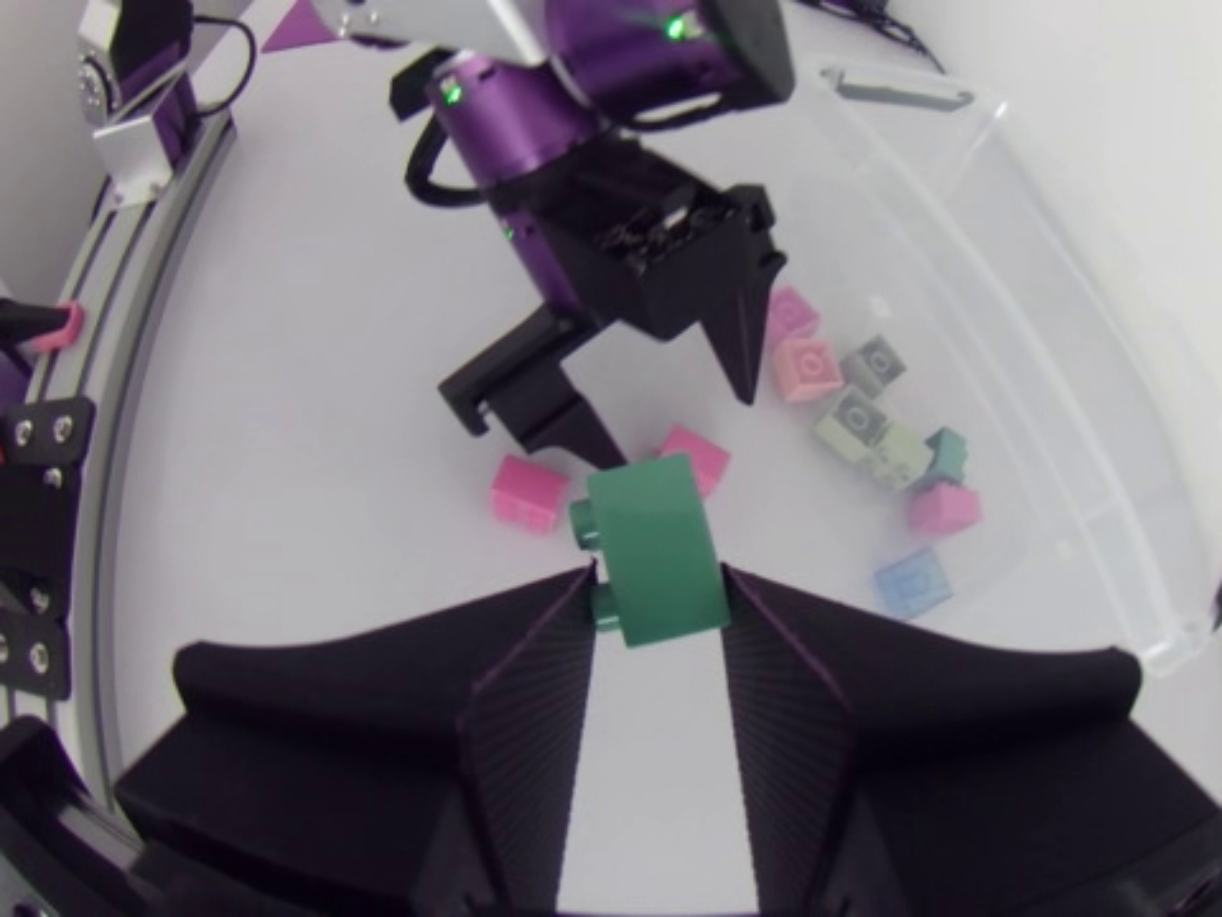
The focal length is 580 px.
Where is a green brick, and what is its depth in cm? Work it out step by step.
Position in the image: (658, 541)
Edges: (625, 466), (669, 639)
Size in the image = √((669 - 625)² + (639 - 466)²) = 179 px
Actual size ≈ 3.1 cm
Distance from the camera = focal length · actual size / size in the image = 580 · 3.1 / 179 = 10.0 cm
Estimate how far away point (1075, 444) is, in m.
0.146
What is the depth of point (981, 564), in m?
0.326
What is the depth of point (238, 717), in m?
0.036
